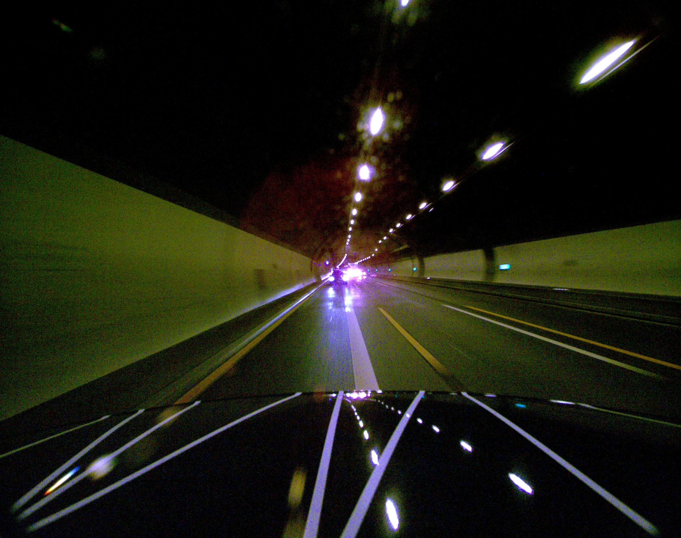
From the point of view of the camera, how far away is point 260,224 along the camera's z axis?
32.8 ft

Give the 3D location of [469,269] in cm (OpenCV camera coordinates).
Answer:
(1306, -24, 2449)

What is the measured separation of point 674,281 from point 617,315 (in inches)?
242

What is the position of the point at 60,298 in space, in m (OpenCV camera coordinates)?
(-3.75, 0.35, 3.20)

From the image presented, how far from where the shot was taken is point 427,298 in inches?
519

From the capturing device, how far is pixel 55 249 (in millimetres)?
3151

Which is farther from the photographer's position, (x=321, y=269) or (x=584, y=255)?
(x=321, y=269)

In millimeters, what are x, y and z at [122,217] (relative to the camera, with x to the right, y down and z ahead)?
(-3705, -914, 4039)

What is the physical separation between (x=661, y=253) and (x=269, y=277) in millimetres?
17017

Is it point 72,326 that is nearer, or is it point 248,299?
point 72,326

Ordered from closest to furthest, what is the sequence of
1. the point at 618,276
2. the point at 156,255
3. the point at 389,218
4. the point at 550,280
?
1. the point at 156,255
2. the point at 618,276
3. the point at 550,280
4. the point at 389,218

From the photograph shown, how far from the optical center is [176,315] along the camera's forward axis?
5.23m

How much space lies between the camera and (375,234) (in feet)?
136

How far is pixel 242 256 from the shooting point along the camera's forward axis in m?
9.04

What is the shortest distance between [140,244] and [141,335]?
1666 mm

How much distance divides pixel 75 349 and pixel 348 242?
46081 mm

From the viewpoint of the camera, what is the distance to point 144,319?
444 cm

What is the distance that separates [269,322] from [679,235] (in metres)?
15.6

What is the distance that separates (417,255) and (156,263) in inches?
1432

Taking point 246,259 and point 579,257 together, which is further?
point 579,257

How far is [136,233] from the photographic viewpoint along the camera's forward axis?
436 centimetres

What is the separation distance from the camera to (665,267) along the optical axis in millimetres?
9653

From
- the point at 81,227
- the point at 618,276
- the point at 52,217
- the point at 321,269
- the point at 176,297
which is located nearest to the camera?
the point at 52,217
